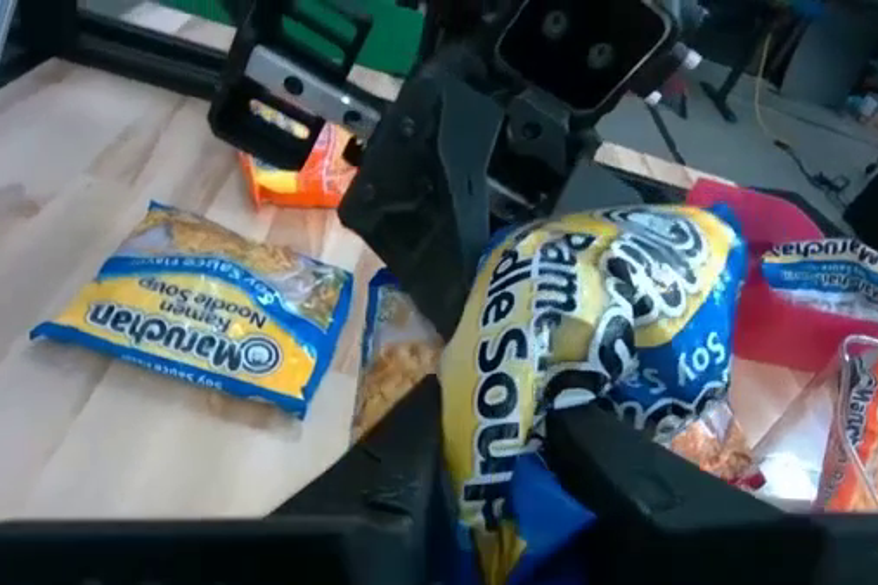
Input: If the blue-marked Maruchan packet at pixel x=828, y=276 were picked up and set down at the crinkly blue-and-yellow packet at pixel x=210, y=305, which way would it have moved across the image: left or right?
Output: Left
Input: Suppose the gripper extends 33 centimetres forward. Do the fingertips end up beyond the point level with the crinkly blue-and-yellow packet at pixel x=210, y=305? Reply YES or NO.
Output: YES
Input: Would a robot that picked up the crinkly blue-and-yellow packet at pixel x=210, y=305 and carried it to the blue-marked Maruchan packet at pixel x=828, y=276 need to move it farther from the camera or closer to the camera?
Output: Farther
